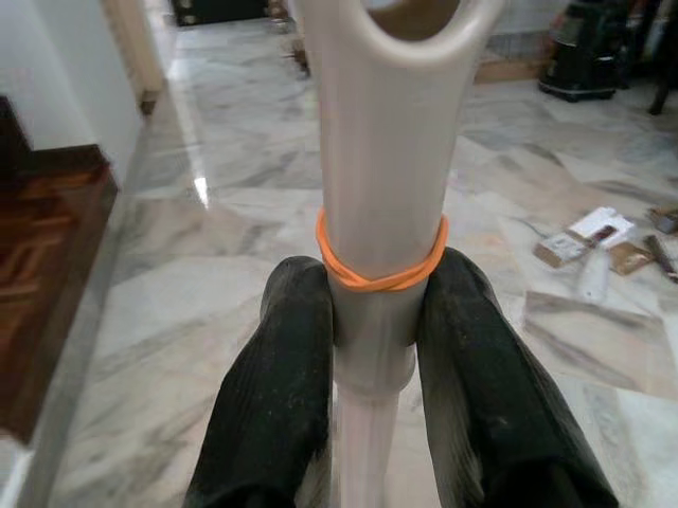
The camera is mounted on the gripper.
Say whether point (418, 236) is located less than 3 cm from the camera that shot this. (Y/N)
N
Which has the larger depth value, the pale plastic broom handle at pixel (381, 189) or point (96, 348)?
point (96, 348)
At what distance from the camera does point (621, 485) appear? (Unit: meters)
0.768 m
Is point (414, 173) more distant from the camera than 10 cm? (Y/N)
N
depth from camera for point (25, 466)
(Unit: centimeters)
74.9 cm
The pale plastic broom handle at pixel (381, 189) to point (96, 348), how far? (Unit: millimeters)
1153 mm
